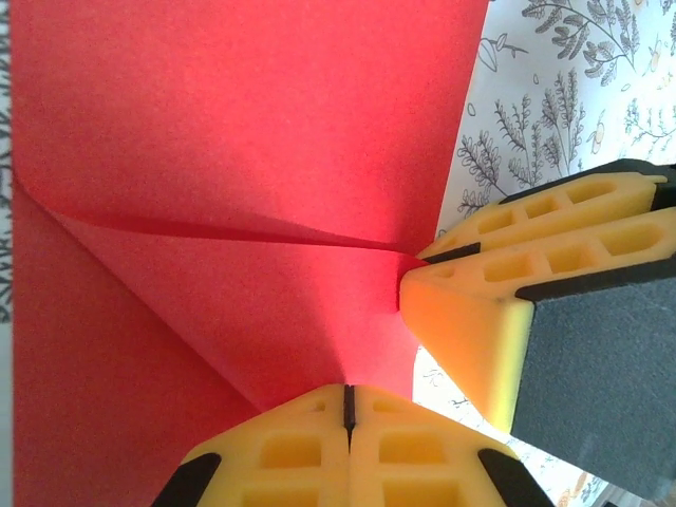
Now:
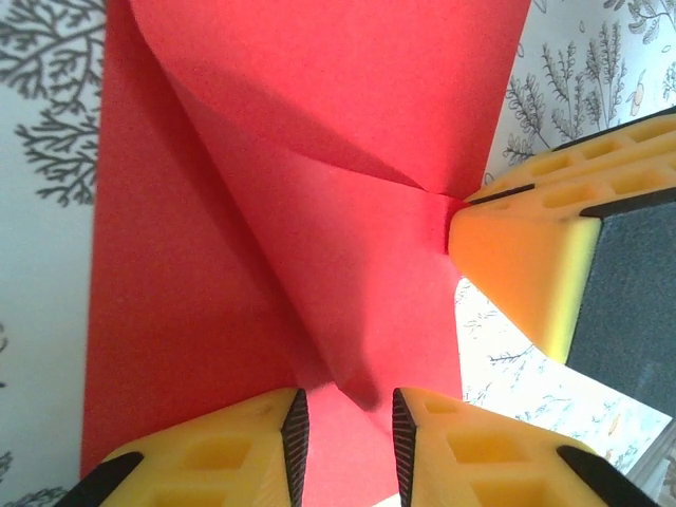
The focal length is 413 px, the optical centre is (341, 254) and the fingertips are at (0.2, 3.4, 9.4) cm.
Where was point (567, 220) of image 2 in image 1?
[503, 300]
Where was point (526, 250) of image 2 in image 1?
[467, 326]
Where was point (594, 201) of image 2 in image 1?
[530, 278]
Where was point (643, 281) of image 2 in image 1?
[577, 361]
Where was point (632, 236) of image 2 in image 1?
[563, 319]
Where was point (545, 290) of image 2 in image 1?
[487, 366]
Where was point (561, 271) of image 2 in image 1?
[498, 352]
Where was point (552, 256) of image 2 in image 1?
[489, 336]
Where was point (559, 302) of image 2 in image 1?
[500, 378]
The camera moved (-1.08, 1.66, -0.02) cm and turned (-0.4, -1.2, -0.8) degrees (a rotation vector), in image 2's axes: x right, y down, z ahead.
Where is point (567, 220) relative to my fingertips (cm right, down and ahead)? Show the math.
Match in image 1: (503, 300)
Lens distortion: small
With the camera's turn undone = (503, 300) rotated by (0.4, 1.2, 0.8) degrees = (512, 300)
Disparity in y = 300 - 220 = 80 px
Pixels from centre = 300 - 254 = 46 px
Depth = (focal length × move down - pixels from centre × move ahead) / disparity = (413 × 1.66 - 46 × (-0.02)) / 80 = (685.58 - (-0.92)) / 80 = 686.5 / 80 = 8.6 cm
Right of the camera = (x - centre x) × depth / focal length = (567 - 341) × 8.6 / 413 = 4.7 cm
Down from the camera = (y - centre y) × depth / focal length = (220 - 254) × 8.6 / 413 = -0.7 cm
From the fingertips = (right, down, depth) - fingertips = (4.7, -0.7, 8.6) - (0.2, 3.4, 9.4) = (4.5, -4.1, -0.8) cm
Between the fingers? no
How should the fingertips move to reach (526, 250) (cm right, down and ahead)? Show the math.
Match in image 1: (467, 326)
Lens distortion: small
With the camera's turn undone = (467, 326) rotated by (0.4, 1.2, 0.8) degrees = (475, 325)
Disparity in y = 325 - 250 = 75 px
Pixels from centre = 325 - 254 = 71 px
Depth = (focal length × move down - pixels from centre × move ahead) / disparity = (413 × 1.66 - 71 × (-0.02)) / 75 = (685.58 - (-1.42)) / 75 = 687 / 75 = 9.2 cm
Right of the camera = (x - centre x) × depth / focal length = (526 - 341) × 9.2 / 413 = 4.1 cm
Down from the camera = (y - centre y) × depth / focal length = (250 - 254) × 9.2 / 413 = -0.1 cm
From the fingertips = (right, down, depth) - fingertips = (4.1, -0.1, 9.2) - (0.2, 3.4, 9.4) = (3.9, -3.5, -0.2) cm
Between the fingers? no
